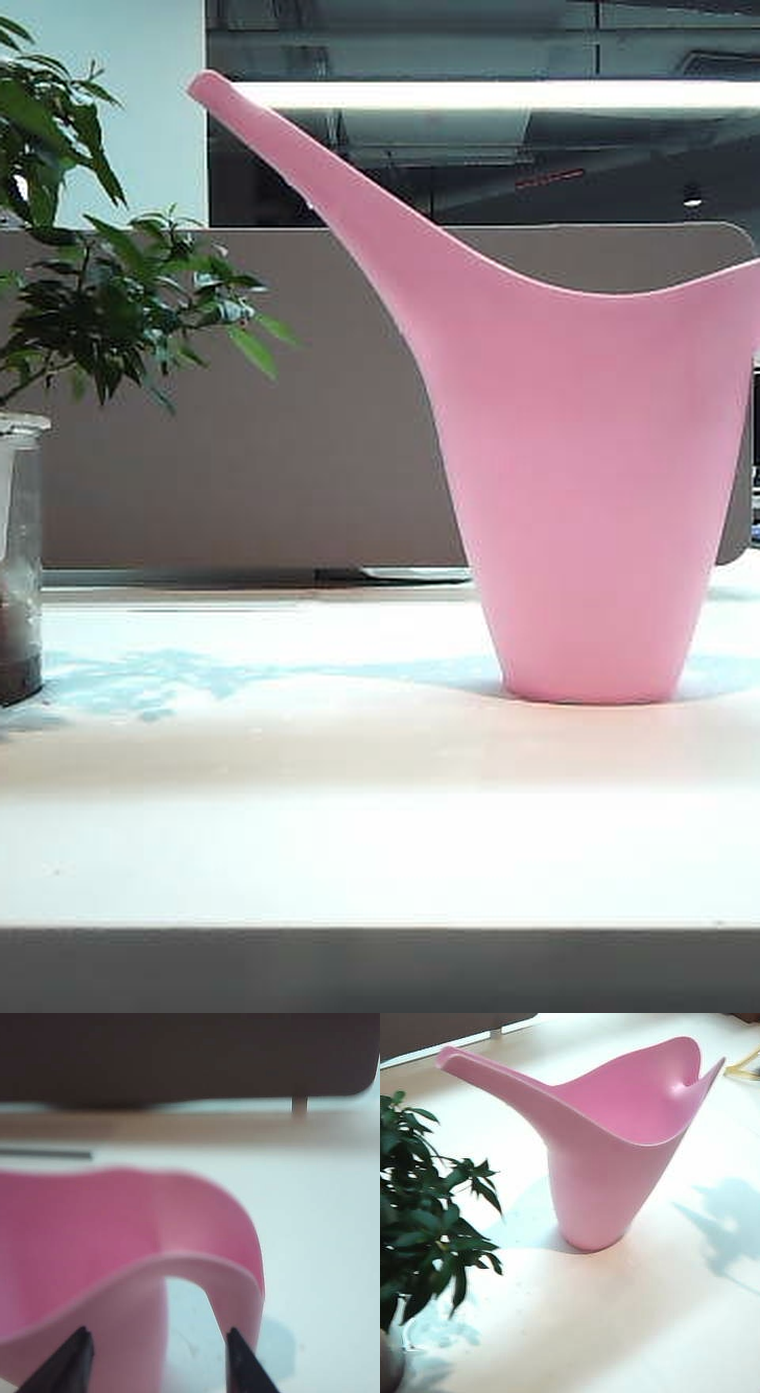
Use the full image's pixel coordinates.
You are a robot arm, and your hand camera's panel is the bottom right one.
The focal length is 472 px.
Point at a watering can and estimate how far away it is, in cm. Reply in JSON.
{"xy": [600, 1175], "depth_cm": 45.7}
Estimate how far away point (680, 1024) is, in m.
0.949
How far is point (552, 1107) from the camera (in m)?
0.379
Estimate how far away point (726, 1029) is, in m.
0.948
